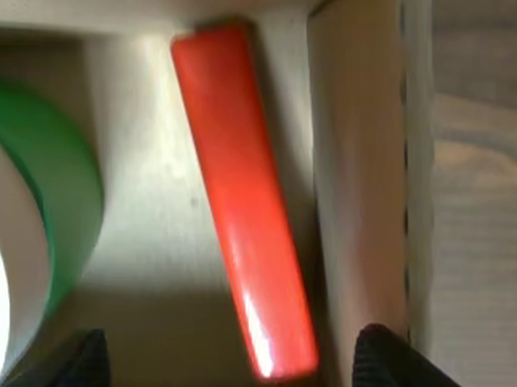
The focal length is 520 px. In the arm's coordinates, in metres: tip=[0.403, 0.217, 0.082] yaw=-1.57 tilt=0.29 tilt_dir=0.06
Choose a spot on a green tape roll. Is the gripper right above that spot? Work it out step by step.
Green tape roll: at (23, 121)
Spot straight below the gripper: (235, 260)
Offset right in the picture ≈ -0.060 m
Offset up in the picture ≈ 0.041 m
Picture right, in the arm's axes = (cos(yaw), sin(yaw)) = (cos(-1.57), sin(-1.57)) = (0.001, -1.000)
Picture up, in the arm's axes = (-sin(yaw), cos(yaw)) = (1.000, 0.001)
Move = offset right × picture right + offset up × picture up = -0.060 × (0.001, -1.000) + 0.041 × (1.000, 0.001) = (0.041, 0.060) m
Goal = tip + move = (0.403, 0.217) + (0.041, 0.060) = (0.444, 0.277) m
Length of the move = √(0.041² + 0.060²) = 0.073 m
Lined up (within 0.02 m)? 0.073 ≥ 0.02, so no
